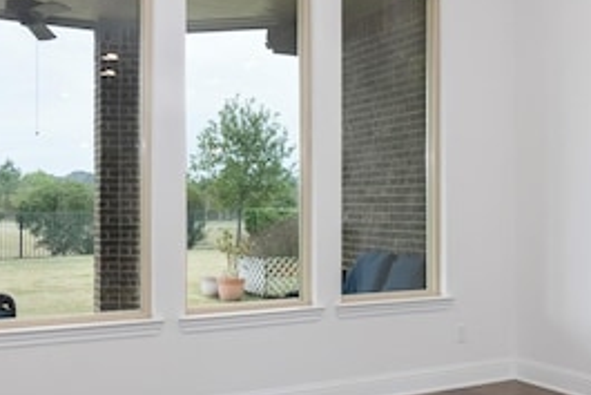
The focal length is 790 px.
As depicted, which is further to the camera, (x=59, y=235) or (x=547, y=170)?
(x=547, y=170)

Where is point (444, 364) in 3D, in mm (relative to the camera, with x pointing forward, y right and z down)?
(4839, 942, 1053)

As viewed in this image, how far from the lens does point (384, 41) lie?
16.1 feet

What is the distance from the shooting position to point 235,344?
4.29 m

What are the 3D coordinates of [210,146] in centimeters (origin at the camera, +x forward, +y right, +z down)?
(441, -43, -27)

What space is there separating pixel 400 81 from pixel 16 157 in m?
2.25

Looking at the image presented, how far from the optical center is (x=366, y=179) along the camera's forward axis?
15.8 feet

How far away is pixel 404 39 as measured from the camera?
16.4 ft

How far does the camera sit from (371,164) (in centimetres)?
483

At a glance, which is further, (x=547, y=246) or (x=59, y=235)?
(x=547, y=246)

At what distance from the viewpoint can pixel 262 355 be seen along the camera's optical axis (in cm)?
435

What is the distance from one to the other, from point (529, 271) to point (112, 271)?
2.55m

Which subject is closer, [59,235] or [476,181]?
[59,235]

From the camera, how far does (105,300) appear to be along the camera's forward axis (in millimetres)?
4128

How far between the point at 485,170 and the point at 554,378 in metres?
1.40

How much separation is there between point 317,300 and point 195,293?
696mm

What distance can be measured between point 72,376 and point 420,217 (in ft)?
7.36

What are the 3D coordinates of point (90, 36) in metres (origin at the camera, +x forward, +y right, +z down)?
(4.18, -0.99, -0.79)

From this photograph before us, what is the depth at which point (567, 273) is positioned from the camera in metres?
4.65

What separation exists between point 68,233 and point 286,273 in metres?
1.18

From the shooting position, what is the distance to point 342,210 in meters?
4.66
